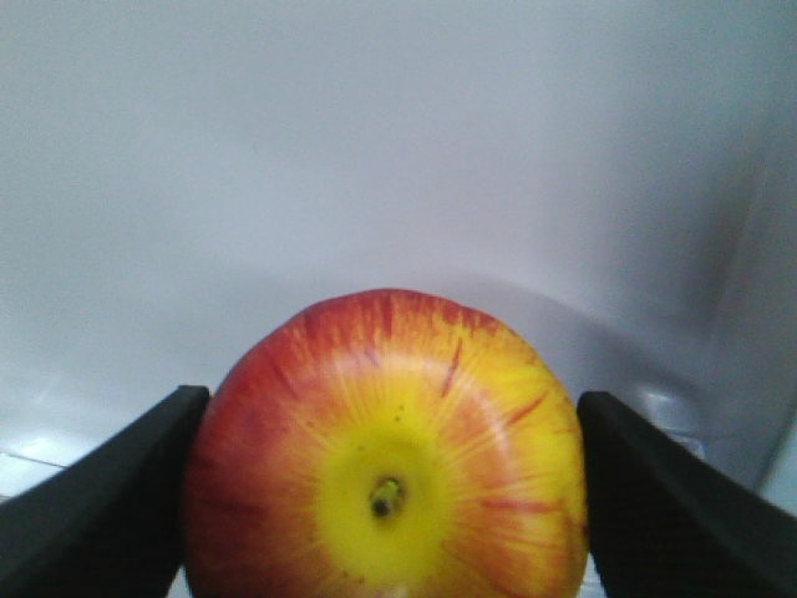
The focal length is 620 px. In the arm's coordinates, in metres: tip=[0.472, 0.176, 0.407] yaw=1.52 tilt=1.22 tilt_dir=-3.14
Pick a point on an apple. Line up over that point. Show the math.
Apple: at (386, 497)
Spot straight below the gripper: (399, 433)
Offset right in the image ~ 0.000 m
Offset up in the image ~ -0.022 m
Image right, in the arm's axes = (cos(yaw), sin(yaw)) = (cos(1.52), sin(1.52)) = (0.051, 0.999)
Image up, in the arm's axes = (-sin(yaw), cos(yaw)) = (-0.999, 0.051)
Move = offset right * image right + offset up * image up = 0.000 * (0.051, 0.999) + (-0.022) * (-0.999, 0.051) = (0.022, -0.001) m
New position = tip + move = (0.472, 0.176) + (0.022, -0.001) = (0.494, 0.175) m
Distance to move = sqrt(0.022**2 + (-0.001)**2) = 0.022 m
Lined up to begin with (within 0.02 m)? 0.022 >= 0.02, so no
